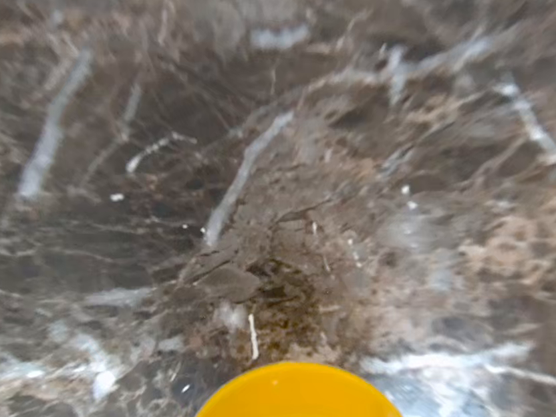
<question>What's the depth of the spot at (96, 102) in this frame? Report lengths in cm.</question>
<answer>12.8 cm</answer>
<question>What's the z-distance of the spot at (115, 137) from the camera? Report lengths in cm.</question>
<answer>12.8 cm</answer>
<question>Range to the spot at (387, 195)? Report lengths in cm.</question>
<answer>12.3 cm</answer>
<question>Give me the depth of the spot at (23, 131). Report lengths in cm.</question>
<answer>13.0 cm</answer>
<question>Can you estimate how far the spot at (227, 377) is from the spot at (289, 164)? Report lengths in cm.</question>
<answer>6.1 cm</answer>
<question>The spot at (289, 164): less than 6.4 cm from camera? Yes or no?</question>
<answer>no</answer>
